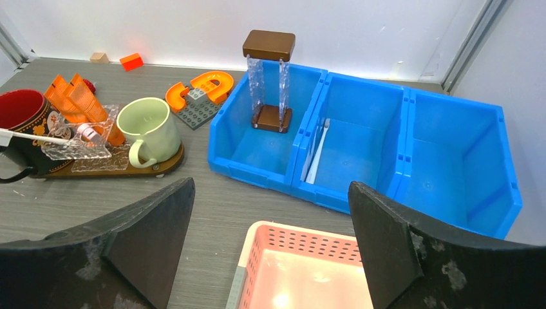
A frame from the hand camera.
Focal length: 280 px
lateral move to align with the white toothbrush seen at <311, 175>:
Right: 7cm.
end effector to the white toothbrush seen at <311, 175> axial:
22cm.
